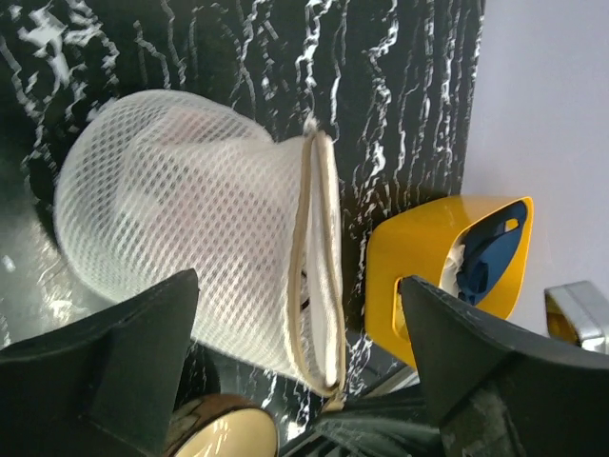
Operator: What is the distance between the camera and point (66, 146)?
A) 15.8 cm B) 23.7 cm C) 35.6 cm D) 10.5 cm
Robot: B
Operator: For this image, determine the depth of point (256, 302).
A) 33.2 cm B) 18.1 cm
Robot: B
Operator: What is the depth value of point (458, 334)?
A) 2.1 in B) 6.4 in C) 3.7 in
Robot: C
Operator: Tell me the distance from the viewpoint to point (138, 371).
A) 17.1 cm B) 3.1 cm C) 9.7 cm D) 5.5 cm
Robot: C
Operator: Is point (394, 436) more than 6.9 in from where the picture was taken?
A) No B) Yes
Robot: B
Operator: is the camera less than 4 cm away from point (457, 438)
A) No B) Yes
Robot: A
